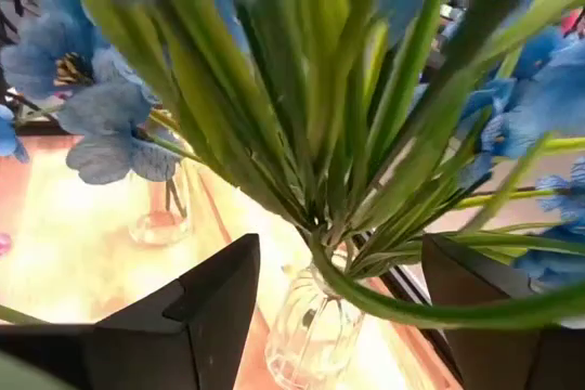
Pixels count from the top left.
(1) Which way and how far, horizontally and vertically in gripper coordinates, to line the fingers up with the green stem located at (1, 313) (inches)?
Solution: To center the green stem located at (1, 313) on the tool axis, the gripper moves 9.6 in left and 4.8 in down.
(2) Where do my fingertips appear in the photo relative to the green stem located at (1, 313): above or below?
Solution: In the photo, the fingertips are above the green stem located at (1, 313).
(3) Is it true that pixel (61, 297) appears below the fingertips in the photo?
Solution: Yes.
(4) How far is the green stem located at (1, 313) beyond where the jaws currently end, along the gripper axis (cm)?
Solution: The approach depth from the fingertips to the green stem located at (1, 313) is about 11.5 cm.
